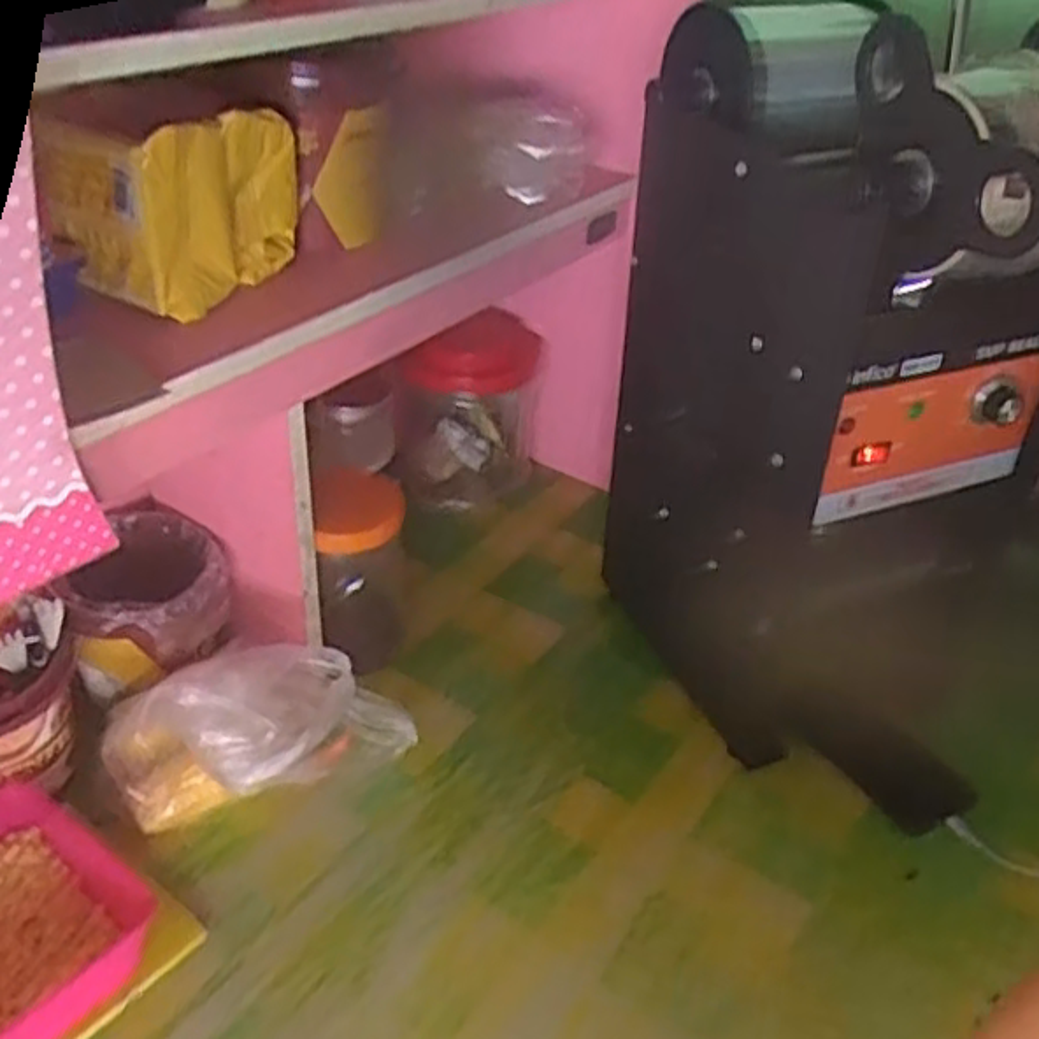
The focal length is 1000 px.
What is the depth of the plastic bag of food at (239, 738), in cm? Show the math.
Edge pixels: (119, 798), (405, 710)
Physical size ≈ 22.0 cm
Size in pixels = √((405 − 119)² + (798 − 710)²) = 299 px
Distance from the camera = focal length × physical size / size in pixels = 1000 × 22.0 / 299 = 73.6 cm
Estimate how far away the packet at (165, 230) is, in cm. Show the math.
Edge pixels: (43, 216), (298, 216)
Physical size ≈ 16.5 cm
Size in pixels = 298 − 43 = 255 px
Distance from the camera = focal length × physical size / size in pixels = 1000 × 16.5 / 255 = 64.7 cm
